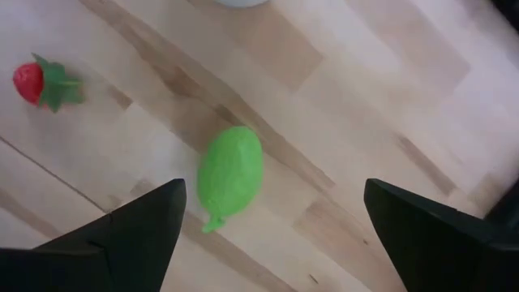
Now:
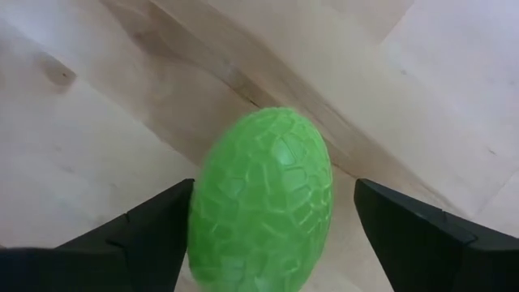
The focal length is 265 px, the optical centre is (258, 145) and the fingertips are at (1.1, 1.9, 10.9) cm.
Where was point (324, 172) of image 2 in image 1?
[259, 155]
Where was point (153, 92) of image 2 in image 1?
[175, 112]
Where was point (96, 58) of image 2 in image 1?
[144, 92]
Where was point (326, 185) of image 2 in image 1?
[261, 161]
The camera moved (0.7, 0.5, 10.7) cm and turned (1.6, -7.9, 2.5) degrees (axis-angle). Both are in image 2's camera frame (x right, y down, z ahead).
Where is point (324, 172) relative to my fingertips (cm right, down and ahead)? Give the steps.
Same point in image 1: (259, 155)
Lens distortion: small, but the point shifts too little to triangulate reliably
Depth: about 9.0 cm
Right of the camera = (x - centre x) * depth / focal length = (324 - 258) * 9.0 / 265 = 2.2 cm
Down from the camera = (y - centre y) * depth / focal length = (172 - 145) * 9.0 / 265 = 0.9 cm
Offset = (right, down, depth) - fingertips = (2.2, 0.9, 9.0) - (1.1, 1.9, 10.9) = (1.1, -1.0, -1.9) cm
Between the fingers? maybe
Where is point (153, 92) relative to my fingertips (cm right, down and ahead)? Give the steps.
Same point in image 1: (175, 112)
Lens distortion: small
With the camera's turn undone = (175, 112) rotated by (-1.6, 7.9, -2.5) degrees = (213, 123)
Disparity in x = 213 - 153 = 60 px
Pixels from centre = 213 - 258 = -45 px
Depth = (focal length * move right - pixels from centre * move ahead) / disparity = (265 * 0.7 - (-45) * 10.7) / 60 = (185.5 - (-481.5)) / 60 = 667 / 60 = 11.1 cm
Right of the camera = (x - centre x) * depth / focal length = (153 - 258) * 11.1 / 265 = -4.4 cm
Down from the camera = (y - centre y) * depth / focal length = (92 - 145) * 11.1 / 265 = -2.2 cm
Offset = (right, down, depth) - fingertips = (-4.4, -2.2, 11.1) - (1.1, 1.9, 10.9) = (-5.5, -4.1, 0.2) cm
Between the fingers? no
